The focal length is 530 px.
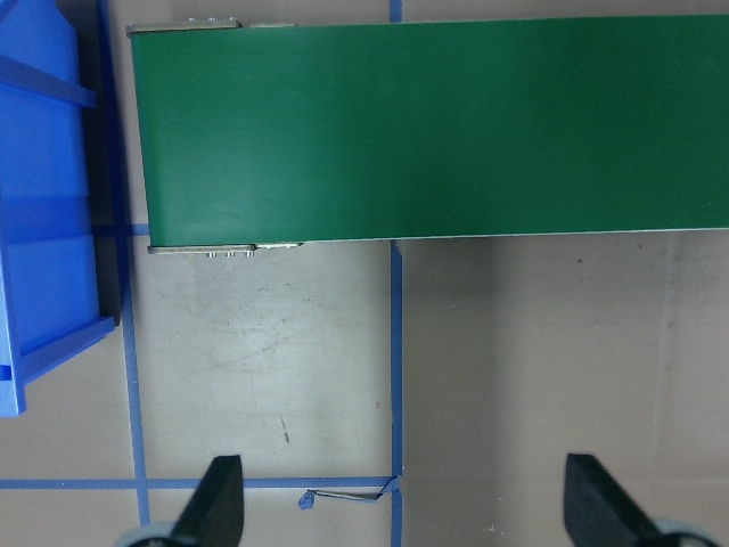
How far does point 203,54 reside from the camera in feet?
1.21

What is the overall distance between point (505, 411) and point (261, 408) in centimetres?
22.3

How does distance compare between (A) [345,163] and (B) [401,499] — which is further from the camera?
(B) [401,499]

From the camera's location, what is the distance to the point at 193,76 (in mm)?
372

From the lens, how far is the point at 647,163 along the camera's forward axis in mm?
381

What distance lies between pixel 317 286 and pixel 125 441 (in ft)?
0.76

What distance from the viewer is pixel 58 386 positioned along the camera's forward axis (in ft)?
1.57

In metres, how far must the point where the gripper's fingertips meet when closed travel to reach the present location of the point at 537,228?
0.27

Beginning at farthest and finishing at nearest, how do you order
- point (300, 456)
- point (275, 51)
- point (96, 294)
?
point (300, 456)
point (96, 294)
point (275, 51)

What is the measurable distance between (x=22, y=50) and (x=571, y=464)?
1.331ft

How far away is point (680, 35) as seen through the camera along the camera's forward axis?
1.212ft

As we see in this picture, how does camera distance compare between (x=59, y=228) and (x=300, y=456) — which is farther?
(x=300, y=456)

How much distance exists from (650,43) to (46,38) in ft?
1.42

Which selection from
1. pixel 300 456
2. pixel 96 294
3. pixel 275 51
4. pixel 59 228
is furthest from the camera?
pixel 300 456

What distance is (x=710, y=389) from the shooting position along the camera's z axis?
480 millimetres

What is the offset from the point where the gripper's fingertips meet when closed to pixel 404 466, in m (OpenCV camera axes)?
(0.022, 0.120, 0.332)

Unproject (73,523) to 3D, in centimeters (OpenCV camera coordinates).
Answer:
(-28.0, 23.6, 50.1)

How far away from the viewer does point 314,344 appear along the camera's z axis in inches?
18.66

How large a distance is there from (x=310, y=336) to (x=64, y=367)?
0.23 m

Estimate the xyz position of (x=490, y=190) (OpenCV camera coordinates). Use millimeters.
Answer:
(89, -62, 384)

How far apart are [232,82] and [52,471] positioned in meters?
0.40

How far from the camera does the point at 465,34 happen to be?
1.210ft

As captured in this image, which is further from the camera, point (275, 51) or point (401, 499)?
point (401, 499)

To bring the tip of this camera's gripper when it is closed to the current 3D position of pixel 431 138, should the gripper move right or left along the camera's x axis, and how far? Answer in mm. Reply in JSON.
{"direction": "right", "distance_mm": 33}

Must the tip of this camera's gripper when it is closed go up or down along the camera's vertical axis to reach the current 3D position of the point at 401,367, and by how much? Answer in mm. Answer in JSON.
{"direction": "down", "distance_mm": 25}

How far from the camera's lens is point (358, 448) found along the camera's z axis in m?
0.49

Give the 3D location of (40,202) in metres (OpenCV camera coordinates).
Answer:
(-0.234, -0.053, 0.378)
